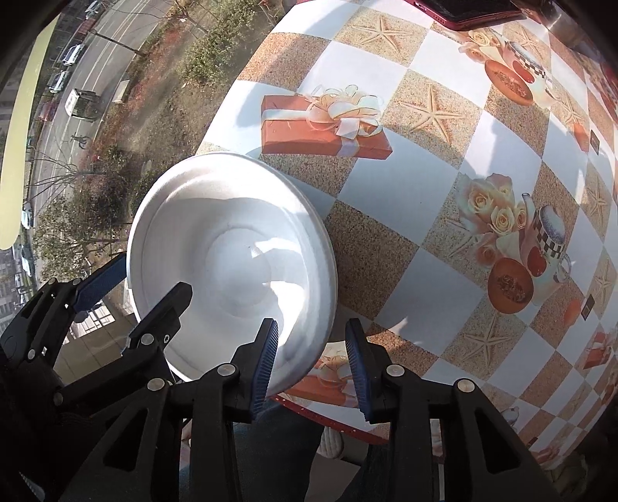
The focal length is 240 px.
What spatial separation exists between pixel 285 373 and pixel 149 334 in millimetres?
75

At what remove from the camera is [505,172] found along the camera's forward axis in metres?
0.119

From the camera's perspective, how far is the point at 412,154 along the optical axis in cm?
13.5

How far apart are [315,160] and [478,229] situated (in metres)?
0.121

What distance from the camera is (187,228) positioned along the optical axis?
0.145 m

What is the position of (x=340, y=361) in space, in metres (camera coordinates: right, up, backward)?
(0.023, -0.077, -0.176)

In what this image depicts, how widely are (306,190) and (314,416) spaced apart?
19.6cm

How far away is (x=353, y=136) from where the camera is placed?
14.2cm

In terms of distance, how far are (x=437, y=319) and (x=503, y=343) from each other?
71 mm

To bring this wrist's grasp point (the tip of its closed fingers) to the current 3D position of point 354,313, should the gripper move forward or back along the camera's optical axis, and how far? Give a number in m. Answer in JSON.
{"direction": "forward", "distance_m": 0.034}

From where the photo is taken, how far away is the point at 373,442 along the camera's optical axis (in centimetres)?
18.2

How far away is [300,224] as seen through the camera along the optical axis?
4.28 inches

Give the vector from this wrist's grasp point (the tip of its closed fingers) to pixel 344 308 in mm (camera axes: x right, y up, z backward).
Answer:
(22, 5, -35)

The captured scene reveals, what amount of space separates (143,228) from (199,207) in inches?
1.80

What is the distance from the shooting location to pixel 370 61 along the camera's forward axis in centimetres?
12.6

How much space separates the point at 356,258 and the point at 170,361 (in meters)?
0.147

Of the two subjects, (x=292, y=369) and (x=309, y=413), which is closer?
(x=292, y=369)

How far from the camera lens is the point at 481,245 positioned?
0.436 ft

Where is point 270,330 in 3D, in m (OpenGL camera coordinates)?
(-0.019, -0.031, -0.109)

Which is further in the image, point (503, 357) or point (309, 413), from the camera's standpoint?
point (309, 413)

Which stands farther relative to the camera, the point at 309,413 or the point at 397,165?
the point at 309,413

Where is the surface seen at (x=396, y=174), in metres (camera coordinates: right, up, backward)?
(0.055, 0.058, -0.140)

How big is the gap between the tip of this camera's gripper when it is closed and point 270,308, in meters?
0.036

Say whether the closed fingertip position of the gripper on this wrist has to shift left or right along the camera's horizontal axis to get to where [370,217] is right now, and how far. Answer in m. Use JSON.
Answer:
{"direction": "right", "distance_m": 0.037}

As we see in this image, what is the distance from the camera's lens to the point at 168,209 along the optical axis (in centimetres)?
13.7
